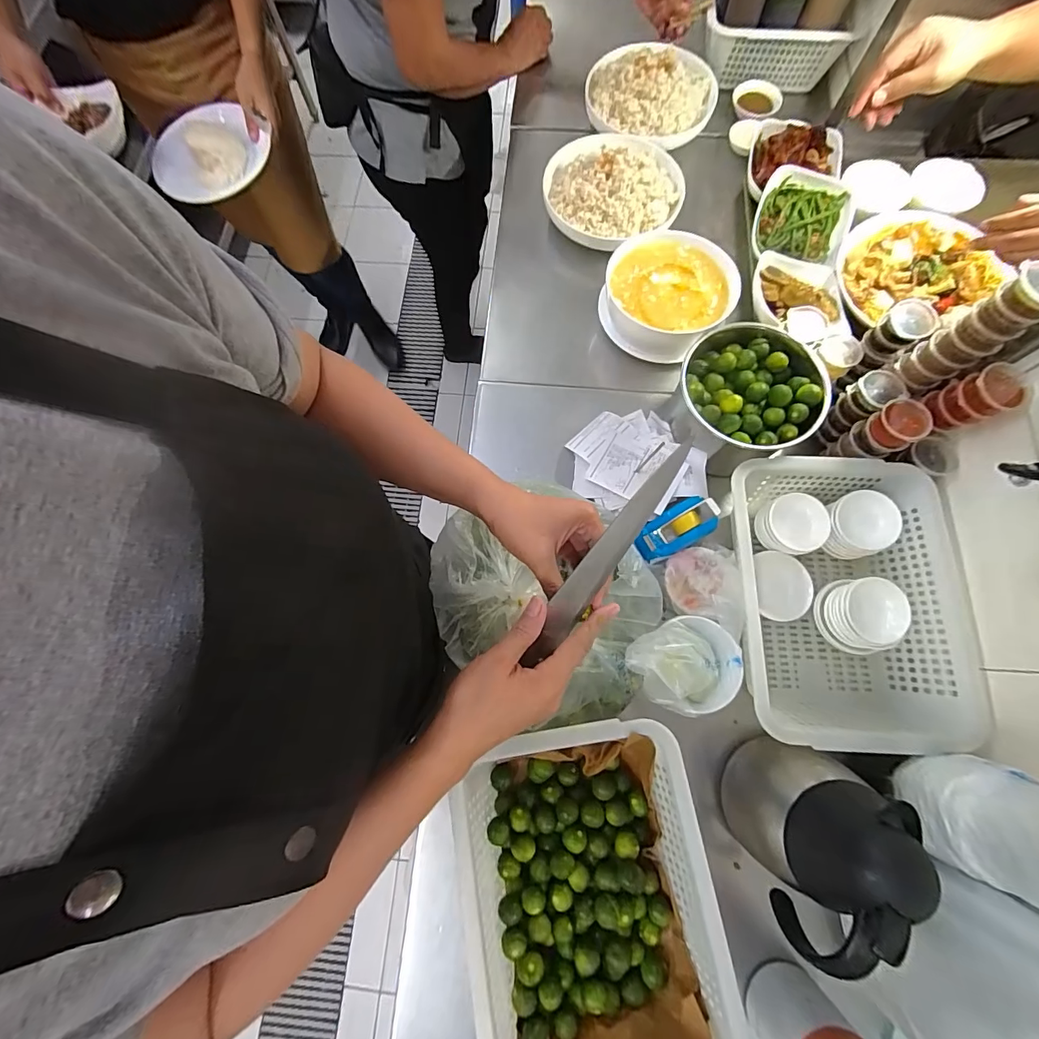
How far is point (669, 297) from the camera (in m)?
0.623
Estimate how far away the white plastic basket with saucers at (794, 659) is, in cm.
52.9
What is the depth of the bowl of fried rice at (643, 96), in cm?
78.2
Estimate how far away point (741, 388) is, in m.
0.535
